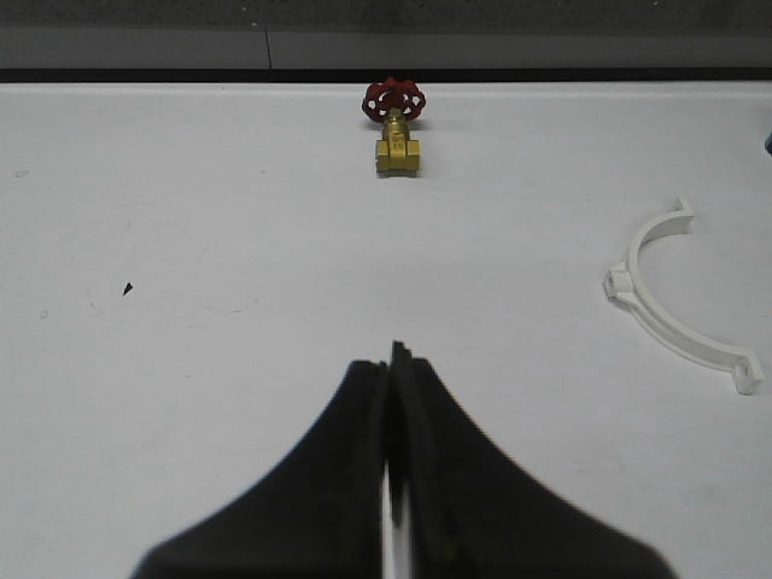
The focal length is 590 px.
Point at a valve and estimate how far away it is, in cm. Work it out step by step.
Position in the image: (392, 103)
Opposite edges: (393, 79), (393, 171)
Size in pixels = 171 − 79 = 92 px
Real size ≈ 7.5 cm
Depth = focal length × real size / size in pixels = 590 × 7.5 / 92 = 48.1 cm
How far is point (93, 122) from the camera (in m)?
0.50
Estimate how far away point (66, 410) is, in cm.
34.0
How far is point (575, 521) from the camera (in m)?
0.07
